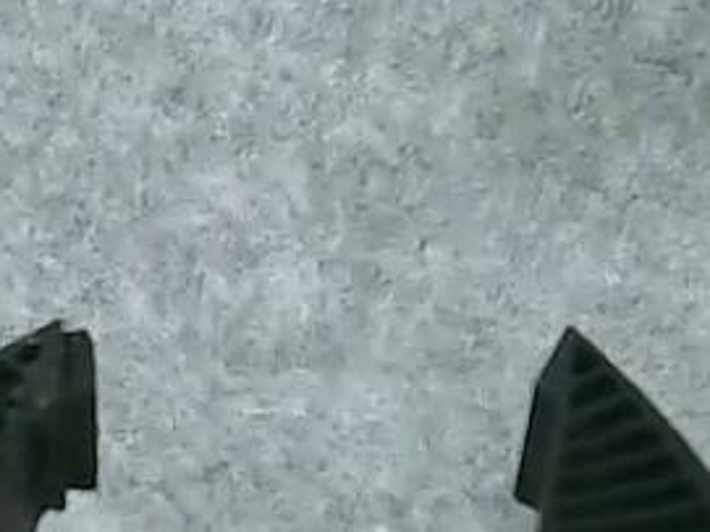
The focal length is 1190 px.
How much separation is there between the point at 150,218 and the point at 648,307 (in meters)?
0.09

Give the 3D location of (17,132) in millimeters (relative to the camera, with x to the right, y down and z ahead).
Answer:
(-55, -22, 187)

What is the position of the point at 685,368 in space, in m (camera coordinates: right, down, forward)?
(0.056, 0.017, 0.218)

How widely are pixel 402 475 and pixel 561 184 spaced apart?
0.194 feet

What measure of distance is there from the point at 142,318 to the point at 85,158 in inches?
1.18

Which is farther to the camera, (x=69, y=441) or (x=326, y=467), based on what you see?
(x=326, y=467)

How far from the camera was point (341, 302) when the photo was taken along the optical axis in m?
0.20

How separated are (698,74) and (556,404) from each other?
0.10 m

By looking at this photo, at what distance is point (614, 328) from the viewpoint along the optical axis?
0.700 ft

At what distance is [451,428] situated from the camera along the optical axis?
0.22 meters

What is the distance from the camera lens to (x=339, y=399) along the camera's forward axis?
0.21 metres

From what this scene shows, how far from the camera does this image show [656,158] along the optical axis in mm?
203

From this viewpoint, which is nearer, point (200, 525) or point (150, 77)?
point (150, 77)

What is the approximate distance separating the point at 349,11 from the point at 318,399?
68mm

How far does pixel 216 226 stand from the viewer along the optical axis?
0.647 ft

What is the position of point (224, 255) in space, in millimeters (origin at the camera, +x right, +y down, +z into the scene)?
(-22, -2, 199)

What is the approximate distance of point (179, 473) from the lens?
8.40 inches

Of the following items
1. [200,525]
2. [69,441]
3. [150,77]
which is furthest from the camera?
[200,525]

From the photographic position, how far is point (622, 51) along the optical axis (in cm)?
19.6

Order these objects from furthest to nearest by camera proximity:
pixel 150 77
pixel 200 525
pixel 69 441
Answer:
pixel 200 525
pixel 150 77
pixel 69 441

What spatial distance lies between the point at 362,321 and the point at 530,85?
48 mm

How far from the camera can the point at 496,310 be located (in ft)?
0.69

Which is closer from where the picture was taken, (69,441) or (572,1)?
(69,441)
